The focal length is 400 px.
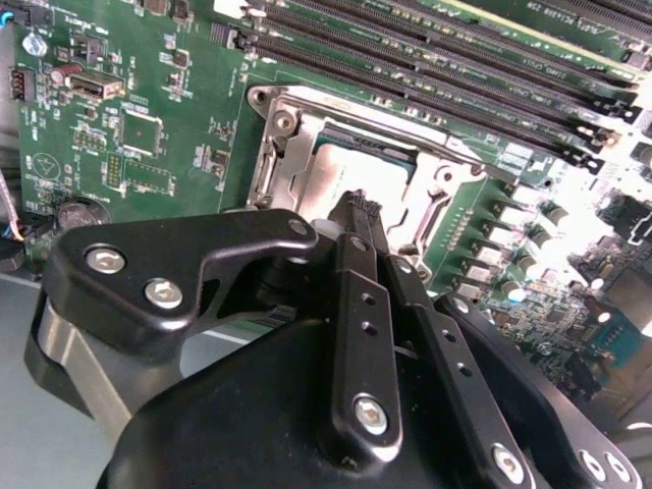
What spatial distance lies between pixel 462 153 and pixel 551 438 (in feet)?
0.369

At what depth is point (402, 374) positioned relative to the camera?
3.40 inches

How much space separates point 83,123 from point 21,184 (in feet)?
0.153

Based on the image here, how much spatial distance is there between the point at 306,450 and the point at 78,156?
0.556 ft

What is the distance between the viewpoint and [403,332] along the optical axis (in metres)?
0.102

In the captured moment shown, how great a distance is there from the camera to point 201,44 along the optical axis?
151 millimetres

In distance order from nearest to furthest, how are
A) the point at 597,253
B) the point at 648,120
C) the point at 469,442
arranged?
the point at 469,442 → the point at 648,120 → the point at 597,253

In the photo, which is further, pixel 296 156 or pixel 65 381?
pixel 296 156

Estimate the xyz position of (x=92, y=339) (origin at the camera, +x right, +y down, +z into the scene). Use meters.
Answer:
(-0.041, 0.017, 0.070)

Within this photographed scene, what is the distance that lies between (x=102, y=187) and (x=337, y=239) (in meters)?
0.122

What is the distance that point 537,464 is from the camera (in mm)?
85

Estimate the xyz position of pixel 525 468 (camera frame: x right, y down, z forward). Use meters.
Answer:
(0.033, 0.038, 0.067)

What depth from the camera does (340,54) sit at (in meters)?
0.149

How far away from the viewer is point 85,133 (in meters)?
0.170

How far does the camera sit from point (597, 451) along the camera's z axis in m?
0.084

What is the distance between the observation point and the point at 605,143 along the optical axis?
149mm

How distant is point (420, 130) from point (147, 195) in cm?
12.3

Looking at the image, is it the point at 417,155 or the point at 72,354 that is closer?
the point at 72,354

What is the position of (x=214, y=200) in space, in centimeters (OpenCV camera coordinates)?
(-5.0, -1.9, 18.2)

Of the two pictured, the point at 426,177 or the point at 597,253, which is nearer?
the point at 426,177

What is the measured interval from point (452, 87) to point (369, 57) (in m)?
0.034

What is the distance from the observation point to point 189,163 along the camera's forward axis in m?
0.174

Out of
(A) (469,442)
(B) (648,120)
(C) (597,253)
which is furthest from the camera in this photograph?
(C) (597,253)
